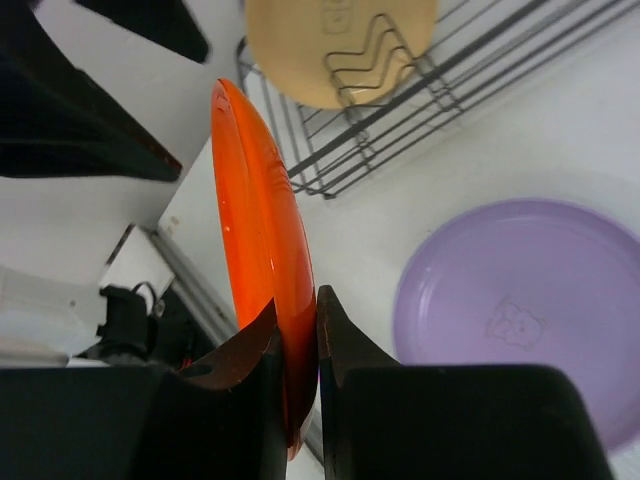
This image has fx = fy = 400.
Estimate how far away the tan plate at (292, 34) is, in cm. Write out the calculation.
Physical size ≈ 18.3 cm
Edge pixels: (253, 54), (420, 54)
Size in the image = 420 - 253 = 167 px
Depth = focal length * physical size / size in the image = 400 * 18.3 / 167 = 43.8 cm
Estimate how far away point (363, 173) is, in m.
0.46
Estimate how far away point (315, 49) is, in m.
0.43
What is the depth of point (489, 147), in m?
0.38
